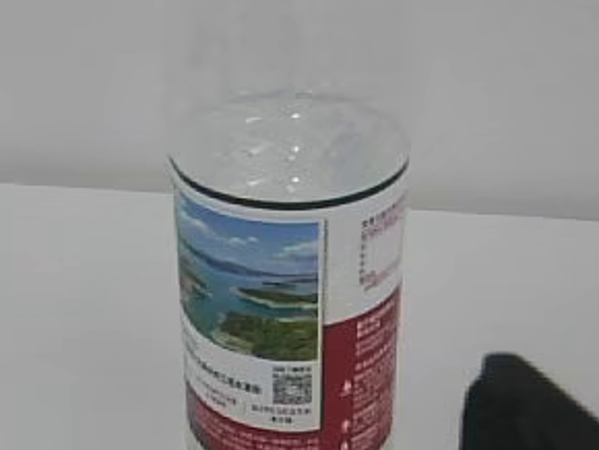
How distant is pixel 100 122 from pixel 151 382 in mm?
168

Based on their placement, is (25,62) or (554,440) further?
(25,62)

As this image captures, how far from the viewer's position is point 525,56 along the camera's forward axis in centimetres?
45.9

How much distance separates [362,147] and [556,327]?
0.196 meters

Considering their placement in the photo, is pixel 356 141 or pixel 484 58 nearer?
pixel 356 141

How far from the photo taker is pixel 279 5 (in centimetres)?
23.0

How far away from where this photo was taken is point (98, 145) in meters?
0.504

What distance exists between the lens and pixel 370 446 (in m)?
0.293

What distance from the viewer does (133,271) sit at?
17.24 inches

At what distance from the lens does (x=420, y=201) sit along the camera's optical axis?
1.652 feet

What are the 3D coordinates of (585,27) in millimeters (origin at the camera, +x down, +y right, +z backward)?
(-86, 124, -450)

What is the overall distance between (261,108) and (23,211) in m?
0.273

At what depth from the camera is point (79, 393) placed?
0.371 meters

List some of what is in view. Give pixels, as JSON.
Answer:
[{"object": "Nongfu Spring water bottle", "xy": [286, 176]}]

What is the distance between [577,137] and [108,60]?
0.222 meters

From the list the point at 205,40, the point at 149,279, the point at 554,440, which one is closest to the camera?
the point at 554,440

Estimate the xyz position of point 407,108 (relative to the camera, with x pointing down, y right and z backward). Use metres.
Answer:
(-0.055, 0.051, -0.478)

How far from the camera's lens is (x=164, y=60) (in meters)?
0.474
